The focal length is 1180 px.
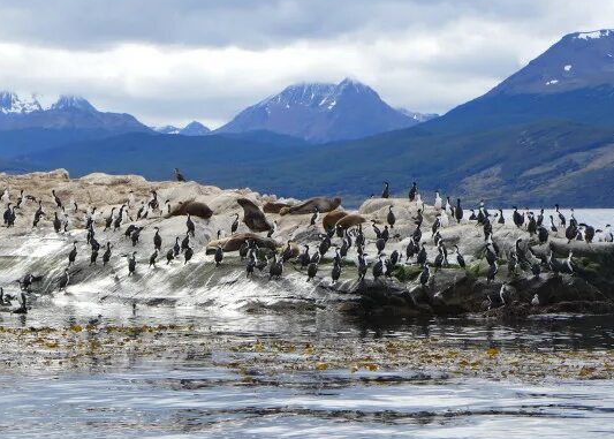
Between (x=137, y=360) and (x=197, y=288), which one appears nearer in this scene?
(x=137, y=360)

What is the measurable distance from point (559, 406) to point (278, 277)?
2610cm

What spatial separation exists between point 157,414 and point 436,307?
2438 cm

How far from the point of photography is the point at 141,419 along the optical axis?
22192 millimetres

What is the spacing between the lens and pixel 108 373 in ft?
93.9

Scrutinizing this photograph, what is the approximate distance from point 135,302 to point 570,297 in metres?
18.5

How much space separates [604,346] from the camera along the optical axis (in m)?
34.7

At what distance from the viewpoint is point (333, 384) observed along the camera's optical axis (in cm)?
2666

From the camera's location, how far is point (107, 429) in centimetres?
2122

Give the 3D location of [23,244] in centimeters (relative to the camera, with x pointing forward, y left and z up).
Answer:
(6270, 1513, -135)

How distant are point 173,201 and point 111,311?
27.9m

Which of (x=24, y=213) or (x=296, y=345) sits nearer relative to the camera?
(x=296, y=345)

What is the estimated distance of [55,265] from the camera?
2304 inches

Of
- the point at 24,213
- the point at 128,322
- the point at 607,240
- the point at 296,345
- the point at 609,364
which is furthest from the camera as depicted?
the point at 24,213

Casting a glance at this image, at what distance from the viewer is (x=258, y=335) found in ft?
125

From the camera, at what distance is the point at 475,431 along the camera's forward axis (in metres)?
20.9

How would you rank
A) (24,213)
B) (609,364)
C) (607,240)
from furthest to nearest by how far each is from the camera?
1. (24,213)
2. (607,240)
3. (609,364)

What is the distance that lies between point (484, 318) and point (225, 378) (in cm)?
1866

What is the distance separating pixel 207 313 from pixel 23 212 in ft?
91.1

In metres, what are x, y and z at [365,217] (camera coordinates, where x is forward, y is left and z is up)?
(62.76, -3.11, 0.12)

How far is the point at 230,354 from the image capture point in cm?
3275

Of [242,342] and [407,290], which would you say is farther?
[407,290]

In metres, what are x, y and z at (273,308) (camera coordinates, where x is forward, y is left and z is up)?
(46.94, 1.33, -3.53)
